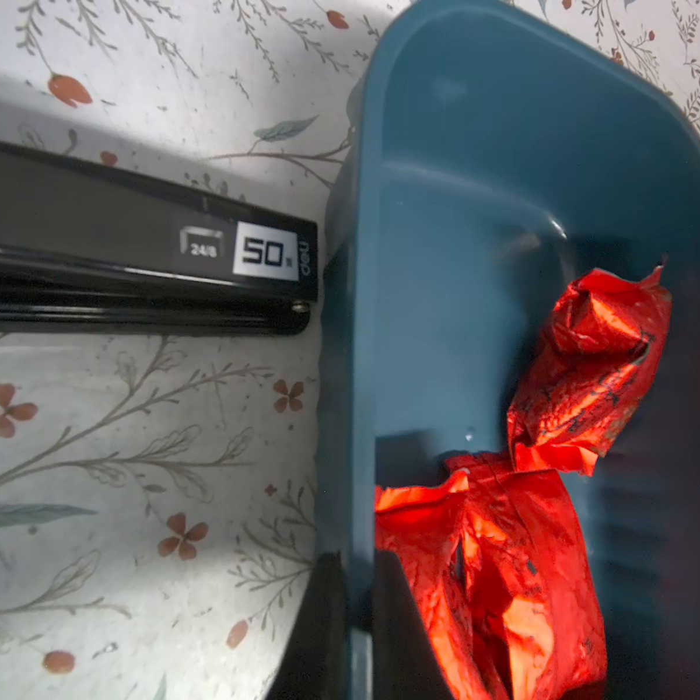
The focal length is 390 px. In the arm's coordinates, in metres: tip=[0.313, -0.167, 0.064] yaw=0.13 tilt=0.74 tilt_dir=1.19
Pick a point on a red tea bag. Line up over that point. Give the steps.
Red tea bag: pixel (591, 373)
Spot straight below the gripper: (294, 522)
Offset right in the picture ≈ 0.106 m
Offset up in the picture ≈ 0.051 m
Picture right, in the arm's axes = (cos(yaw), sin(yaw)) = (cos(0.13), sin(0.13)) = (0.992, 0.130)
Picture up, in the arm's axes = (-sin(yaw), cos(yaw)) = (-0.130, 0.992)
Move = offset right × picture right + offset up × picture up = 0.106 × (0.992, 0.130) + 0.051 × (-0.130, 0.992) = (0.099, 0.064) m
Target = tip + move = (0.313, -0.167) + (0.099, 0.064) = (0.412, -0.103) m
Length of the move = √(0.099² + 0.064²) = 0.118 m
Lined up to begin with (within 0.02 m)? 0.118 ≥ 0.02, so no
